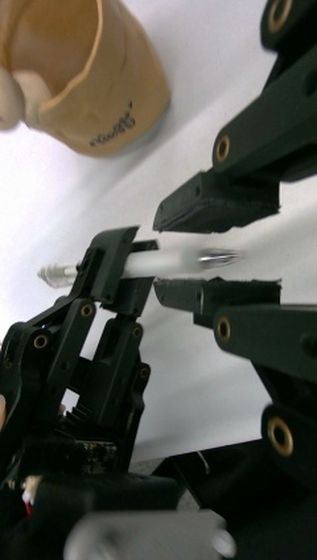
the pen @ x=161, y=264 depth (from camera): 105 mm
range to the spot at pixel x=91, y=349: 261 mm
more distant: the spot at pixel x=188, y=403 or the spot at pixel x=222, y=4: the spot at pixel x=188, y=403
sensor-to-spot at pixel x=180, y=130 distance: 190 mm
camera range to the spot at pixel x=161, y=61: 187 mm
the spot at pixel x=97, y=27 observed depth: 173 mm
